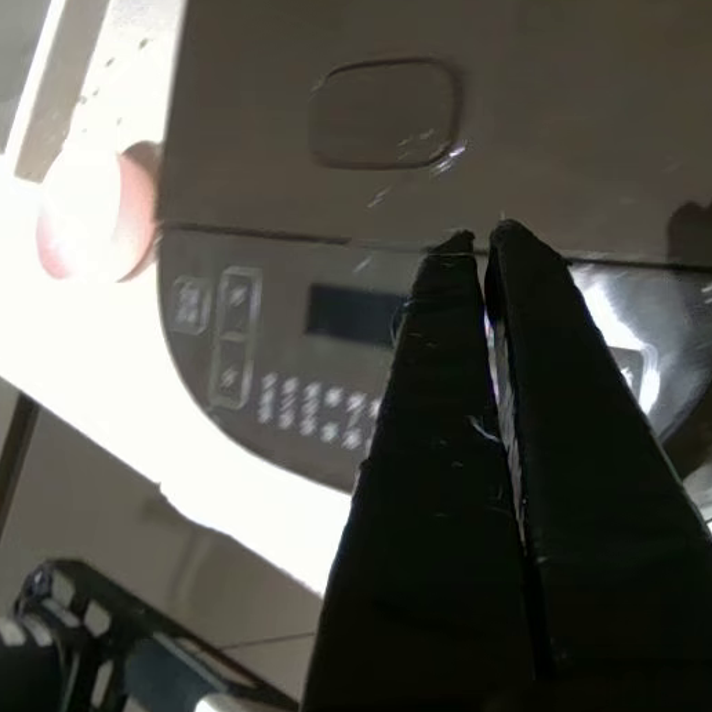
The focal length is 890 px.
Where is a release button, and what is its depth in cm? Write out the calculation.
Position in the image: (384, 115)
Edges: (387, 60), (387, 171)
Size in pixels = 171 - 60 = 111 px
True size ≈ 3.5 cm
Depth = focal length × true size / size in pixels = 890 × 3.5 / 111 = 28.1 cm
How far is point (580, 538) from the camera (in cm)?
7.7
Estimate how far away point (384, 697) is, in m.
0.07
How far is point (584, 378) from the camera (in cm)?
9.8
